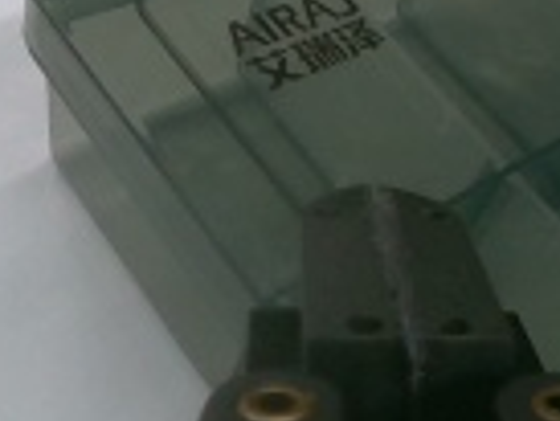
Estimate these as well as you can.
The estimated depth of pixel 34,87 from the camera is 18 cm.
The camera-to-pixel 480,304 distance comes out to 8 cm.
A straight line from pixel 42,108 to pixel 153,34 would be 4 cm long.
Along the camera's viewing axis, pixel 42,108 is 18 cm out.
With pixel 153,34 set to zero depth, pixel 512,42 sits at 3 cm.
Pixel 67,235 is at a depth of 16 cm.
